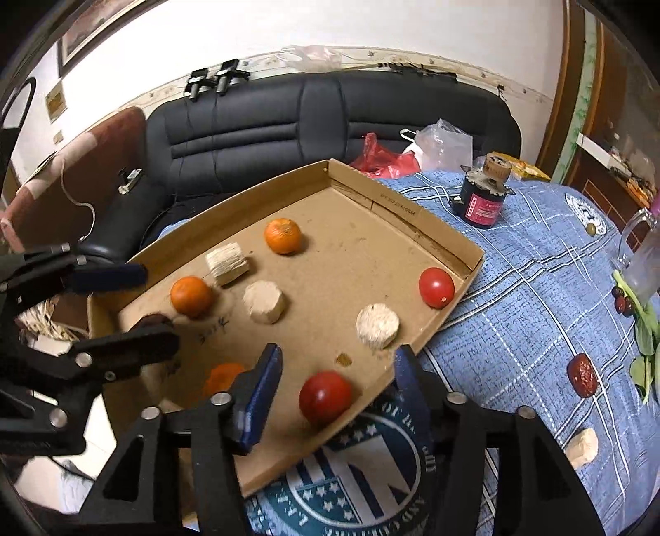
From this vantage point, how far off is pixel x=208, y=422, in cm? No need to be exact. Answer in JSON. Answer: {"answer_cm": 6}
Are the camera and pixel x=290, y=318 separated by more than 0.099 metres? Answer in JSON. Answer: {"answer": true}
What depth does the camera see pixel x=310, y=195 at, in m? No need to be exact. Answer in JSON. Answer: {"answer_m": 0.28}
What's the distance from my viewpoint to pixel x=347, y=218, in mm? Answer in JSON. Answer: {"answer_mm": 260}
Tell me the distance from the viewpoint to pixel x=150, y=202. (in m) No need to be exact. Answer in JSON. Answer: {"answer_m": 0.88}
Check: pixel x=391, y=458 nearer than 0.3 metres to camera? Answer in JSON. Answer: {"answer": true}
